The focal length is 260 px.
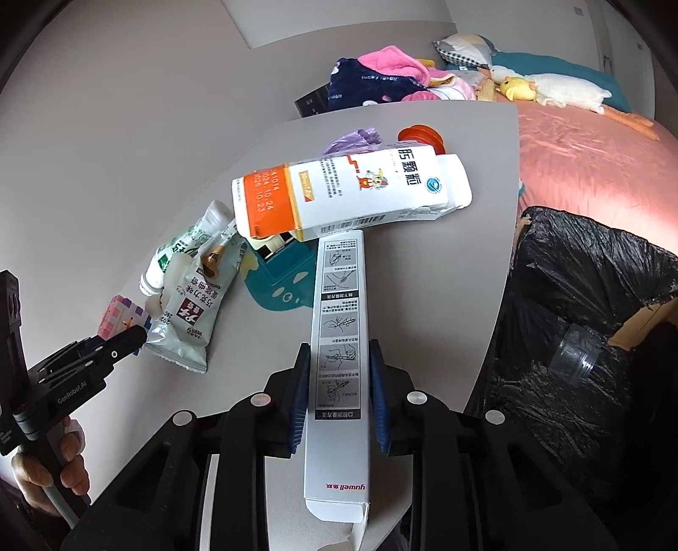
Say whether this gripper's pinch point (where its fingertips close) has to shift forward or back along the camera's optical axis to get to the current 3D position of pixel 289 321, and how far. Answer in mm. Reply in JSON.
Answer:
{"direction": "forward", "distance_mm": 39}

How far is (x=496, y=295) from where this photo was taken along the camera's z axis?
12.6cm

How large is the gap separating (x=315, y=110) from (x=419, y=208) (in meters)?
0.603

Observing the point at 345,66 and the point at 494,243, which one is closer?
the point at 494,243

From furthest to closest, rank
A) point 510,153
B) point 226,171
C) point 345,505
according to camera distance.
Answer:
point 226,171
point 510,153
point 345,505

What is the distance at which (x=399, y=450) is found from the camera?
65mm

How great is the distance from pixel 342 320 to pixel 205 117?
1.652 feet

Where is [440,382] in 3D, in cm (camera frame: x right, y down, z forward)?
(4.9, 4.6, 11.3)

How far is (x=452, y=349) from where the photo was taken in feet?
0.392

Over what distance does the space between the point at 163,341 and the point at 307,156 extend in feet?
0.963

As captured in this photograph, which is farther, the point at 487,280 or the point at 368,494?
the point at 487,280

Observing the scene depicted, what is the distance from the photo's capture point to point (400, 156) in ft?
0.445

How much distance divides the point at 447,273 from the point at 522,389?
314mm

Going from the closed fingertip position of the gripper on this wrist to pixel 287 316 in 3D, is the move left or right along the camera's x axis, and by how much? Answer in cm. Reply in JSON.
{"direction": "left", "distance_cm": 3.5}

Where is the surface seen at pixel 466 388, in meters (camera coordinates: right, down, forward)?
(0.060, 0.049, 0.106)

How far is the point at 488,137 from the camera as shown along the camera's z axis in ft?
0.709

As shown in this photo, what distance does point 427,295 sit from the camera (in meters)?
0.143

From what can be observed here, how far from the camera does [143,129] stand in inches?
11.52

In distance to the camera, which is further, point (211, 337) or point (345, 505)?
point (211, 337)

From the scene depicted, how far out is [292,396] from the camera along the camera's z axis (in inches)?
3.16

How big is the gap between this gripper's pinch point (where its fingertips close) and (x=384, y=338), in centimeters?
2.6

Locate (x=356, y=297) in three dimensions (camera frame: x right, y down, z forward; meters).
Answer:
(0.008, 0.006, 0.124)

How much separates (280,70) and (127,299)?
60.4 cm

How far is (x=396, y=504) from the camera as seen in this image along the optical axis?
0.084 metres

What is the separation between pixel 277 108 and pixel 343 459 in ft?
2.134

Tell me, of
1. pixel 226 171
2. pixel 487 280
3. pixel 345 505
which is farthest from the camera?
pixel 226 171

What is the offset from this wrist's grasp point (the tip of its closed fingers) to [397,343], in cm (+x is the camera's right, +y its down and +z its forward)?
(3.0, -0.6, 0.3)
